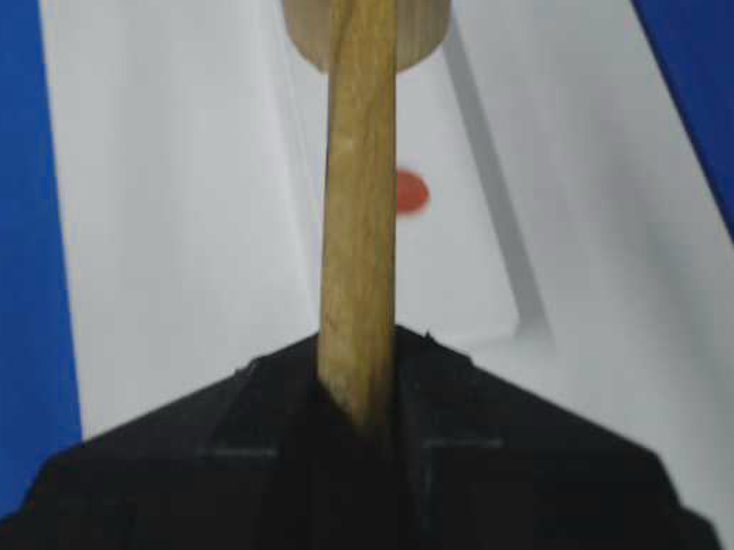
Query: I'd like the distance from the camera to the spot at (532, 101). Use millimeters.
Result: 348 millimeters.
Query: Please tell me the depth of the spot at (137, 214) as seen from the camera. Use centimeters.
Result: 31.9 centimeters.
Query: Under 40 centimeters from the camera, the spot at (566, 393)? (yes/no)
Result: Yes.
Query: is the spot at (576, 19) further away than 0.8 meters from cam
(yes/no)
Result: No.
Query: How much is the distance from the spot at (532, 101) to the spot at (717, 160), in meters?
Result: 0.072 meters.
